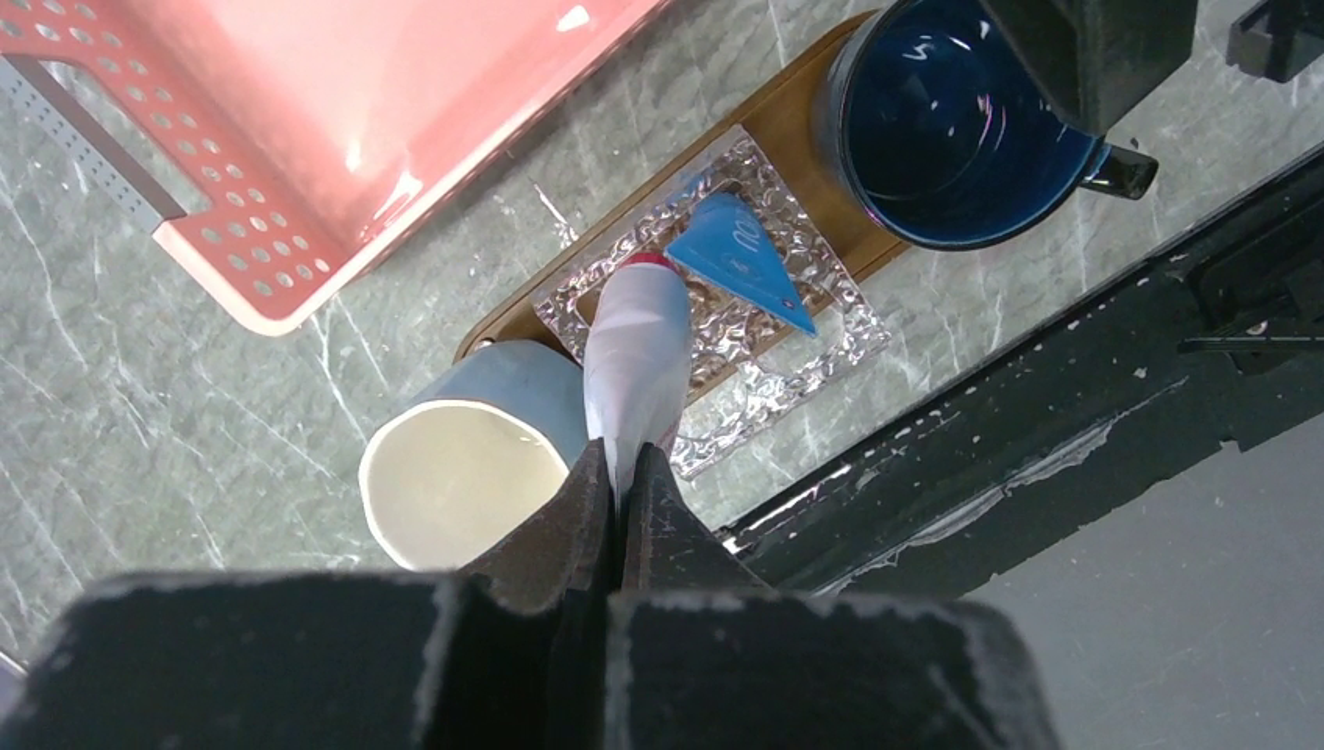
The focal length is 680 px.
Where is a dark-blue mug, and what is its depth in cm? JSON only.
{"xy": [953, 155], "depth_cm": 29.7}
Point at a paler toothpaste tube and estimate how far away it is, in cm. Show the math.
Position in the image: (636, 350)
Endpoints: (584, 378), (689, 378)
Size in the image = 689 - 584 = 105 px
True size ≈ 2.6 cm
Distance = focal length * true size / size in the image = 680 * 2.6 / 105 = 16.8 cm
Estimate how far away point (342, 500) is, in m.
0.413
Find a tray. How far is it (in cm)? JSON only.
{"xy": [328, 110], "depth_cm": 33.4}
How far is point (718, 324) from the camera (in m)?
0.256
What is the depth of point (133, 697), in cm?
3.1
